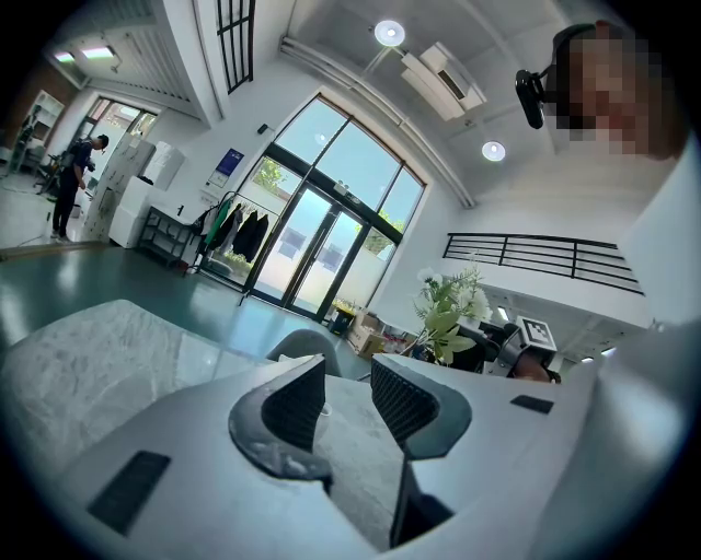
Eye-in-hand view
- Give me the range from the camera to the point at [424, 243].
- ~13.3 ft
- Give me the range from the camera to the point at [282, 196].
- ~9.4 ft
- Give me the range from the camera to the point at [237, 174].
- ~7.2 ft
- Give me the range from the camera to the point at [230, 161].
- ~6.8 ft
